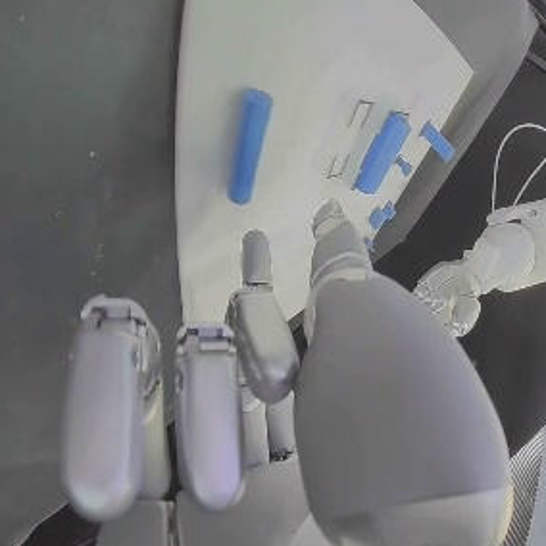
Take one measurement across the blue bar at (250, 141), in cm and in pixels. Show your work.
True size: about 5.0 cm
Opposite edges: (242, 205), (258, 90)
Size in pixels = sqrt((258 - 242)^2 + (205 - 90)^2) = 116 px
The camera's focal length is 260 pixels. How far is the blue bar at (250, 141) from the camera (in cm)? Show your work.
Distance from the camera = focal length * true size / size in pixels = 260 * 5.0 / 116 = 11.2 cm
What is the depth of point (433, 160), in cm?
45.0
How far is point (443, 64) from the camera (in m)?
0.203
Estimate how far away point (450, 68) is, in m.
0.218
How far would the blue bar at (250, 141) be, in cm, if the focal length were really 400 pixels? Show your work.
Distance from the camera = focal length * true size / size in pixels = 400 * 5.0 / 116 = 17.2 cm
